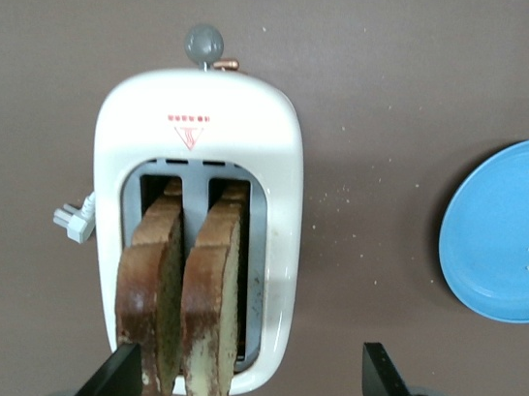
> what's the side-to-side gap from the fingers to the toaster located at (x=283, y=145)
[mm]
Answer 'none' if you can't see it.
14 mm to the right
